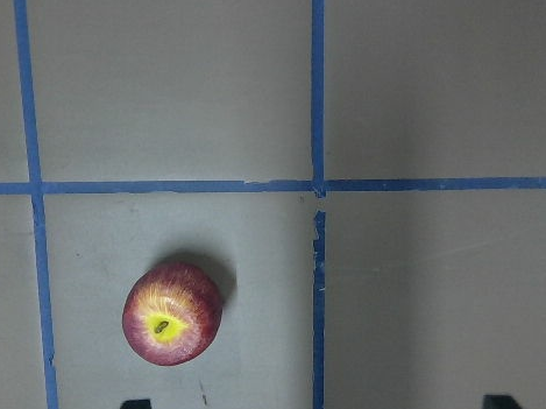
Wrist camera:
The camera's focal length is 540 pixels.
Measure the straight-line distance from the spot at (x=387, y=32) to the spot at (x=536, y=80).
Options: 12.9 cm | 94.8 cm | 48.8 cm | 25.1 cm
12.9 cm

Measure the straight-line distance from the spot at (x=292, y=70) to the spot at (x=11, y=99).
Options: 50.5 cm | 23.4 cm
23.4 cm

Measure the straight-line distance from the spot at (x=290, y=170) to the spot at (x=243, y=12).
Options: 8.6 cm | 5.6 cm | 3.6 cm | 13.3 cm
13.3 cm

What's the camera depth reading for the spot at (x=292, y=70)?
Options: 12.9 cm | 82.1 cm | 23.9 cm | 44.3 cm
44.3 cm

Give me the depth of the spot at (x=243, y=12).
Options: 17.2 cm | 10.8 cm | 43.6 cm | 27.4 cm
43.6 cm

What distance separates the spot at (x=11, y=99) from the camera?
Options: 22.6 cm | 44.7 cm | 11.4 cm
44.7 cm

